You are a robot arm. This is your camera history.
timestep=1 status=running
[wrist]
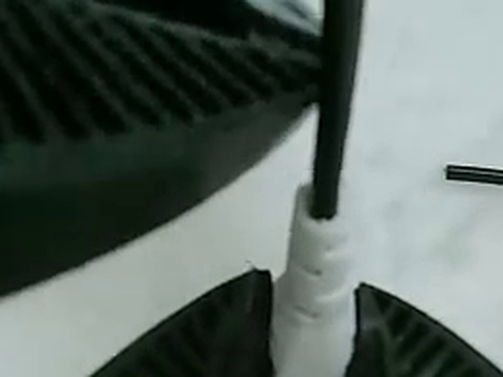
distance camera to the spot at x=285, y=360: 5 inches
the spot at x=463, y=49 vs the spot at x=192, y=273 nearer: the spot at x=192, y=273
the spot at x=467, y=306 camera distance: 9 inches
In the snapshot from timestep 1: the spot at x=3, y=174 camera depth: 3 inches
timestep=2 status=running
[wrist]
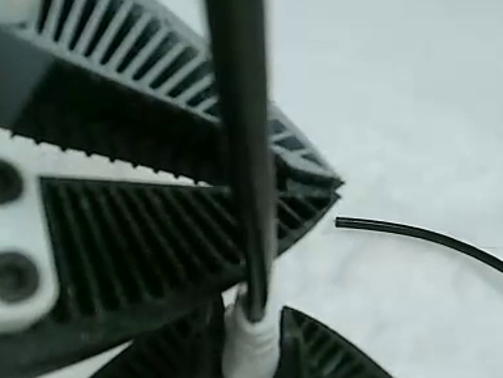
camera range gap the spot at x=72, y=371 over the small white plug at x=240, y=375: 4 inches
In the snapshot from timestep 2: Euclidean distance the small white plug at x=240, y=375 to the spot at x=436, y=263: 6 inches
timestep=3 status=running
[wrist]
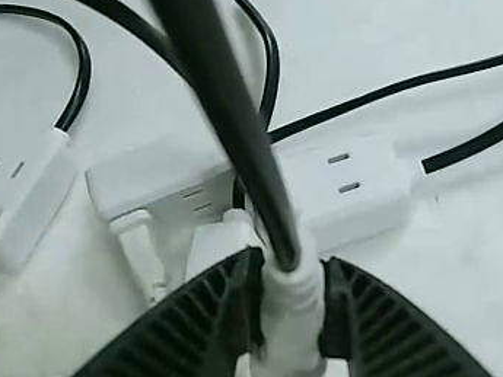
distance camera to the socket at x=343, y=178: 8 inches
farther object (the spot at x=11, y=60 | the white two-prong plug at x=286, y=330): the spot at x=11, y=60
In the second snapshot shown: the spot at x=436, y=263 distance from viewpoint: 10 inches
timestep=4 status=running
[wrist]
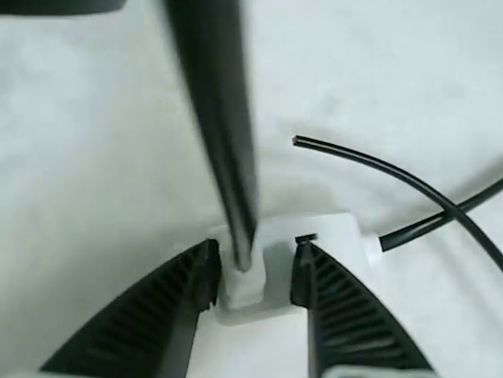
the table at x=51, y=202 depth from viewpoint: 6 inches
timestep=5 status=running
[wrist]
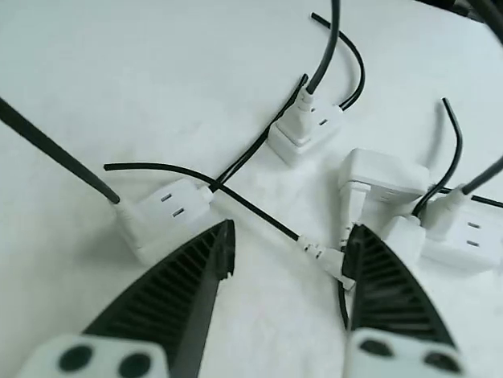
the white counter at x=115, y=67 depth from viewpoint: 12 inches
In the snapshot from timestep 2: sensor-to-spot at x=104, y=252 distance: 3 inches
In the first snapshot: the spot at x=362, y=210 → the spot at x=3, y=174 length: 8 inches
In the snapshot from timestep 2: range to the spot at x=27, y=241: 3 inches
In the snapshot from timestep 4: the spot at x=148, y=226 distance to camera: 6 inches
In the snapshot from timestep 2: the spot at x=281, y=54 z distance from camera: 14 inches
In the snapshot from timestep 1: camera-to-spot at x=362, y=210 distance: 10 inches
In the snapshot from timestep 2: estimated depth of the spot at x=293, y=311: 5 inches
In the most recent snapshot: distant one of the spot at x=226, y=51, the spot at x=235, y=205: the spot at x=226, y=51
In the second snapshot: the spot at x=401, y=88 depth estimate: 13 inches
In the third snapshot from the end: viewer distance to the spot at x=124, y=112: 11 inches
